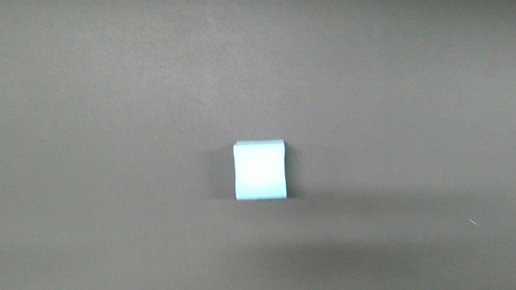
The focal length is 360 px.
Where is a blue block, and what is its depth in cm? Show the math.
Location: (258, 160)
Edge pixels: (258, 141), (261, 199)
Apparent size = √((261 − 258)² + (199 − 141)²) = 58 px
Actual size ≈ 6.5 cm
Depth = focal length × actual size ÷ apparent size = 360 × 6.5 ÷ 58 = 40.3 cm
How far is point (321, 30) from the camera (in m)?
0.432
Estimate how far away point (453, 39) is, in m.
0.431
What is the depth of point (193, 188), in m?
0.473
